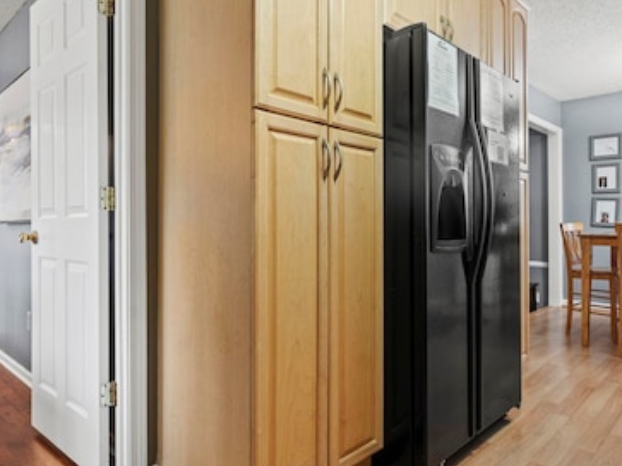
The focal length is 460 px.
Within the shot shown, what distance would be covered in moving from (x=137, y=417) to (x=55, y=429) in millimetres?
665

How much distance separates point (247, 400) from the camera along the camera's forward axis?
54.4 inches

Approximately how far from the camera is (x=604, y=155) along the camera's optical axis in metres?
4.94

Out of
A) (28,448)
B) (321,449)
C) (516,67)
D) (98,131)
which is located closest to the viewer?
(321,449)

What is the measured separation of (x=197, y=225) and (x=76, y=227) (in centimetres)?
69

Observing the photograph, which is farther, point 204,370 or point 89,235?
point 89,235

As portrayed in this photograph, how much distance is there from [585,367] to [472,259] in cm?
183

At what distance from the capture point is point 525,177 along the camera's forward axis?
2.99m

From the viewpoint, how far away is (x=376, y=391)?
1724 millimetres

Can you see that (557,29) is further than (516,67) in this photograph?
Yes

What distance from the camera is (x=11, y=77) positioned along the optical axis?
3685 millimetres

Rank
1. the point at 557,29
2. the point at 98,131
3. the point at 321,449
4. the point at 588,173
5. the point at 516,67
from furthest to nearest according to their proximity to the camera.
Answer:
1. the point at 588,173
2. the point at 557,29
3. the point at 516,67
4. the point at 98,131
5. the point at 321,449

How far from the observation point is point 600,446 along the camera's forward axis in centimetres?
189

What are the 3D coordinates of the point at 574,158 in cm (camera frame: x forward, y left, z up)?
(519, -318, 90)

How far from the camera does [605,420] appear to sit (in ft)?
6.99

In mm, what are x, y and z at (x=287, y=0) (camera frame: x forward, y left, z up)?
(1457, 64, 712)

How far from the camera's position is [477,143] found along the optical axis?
184 cm

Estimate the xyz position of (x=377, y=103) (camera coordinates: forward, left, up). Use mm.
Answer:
(1734, -261, 487)

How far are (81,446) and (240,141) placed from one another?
1.45 metres

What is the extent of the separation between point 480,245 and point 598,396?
4.60ft

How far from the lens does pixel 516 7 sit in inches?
117

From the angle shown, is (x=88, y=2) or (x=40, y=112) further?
(x=40, y=112)

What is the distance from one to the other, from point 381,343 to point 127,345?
0.93 meters
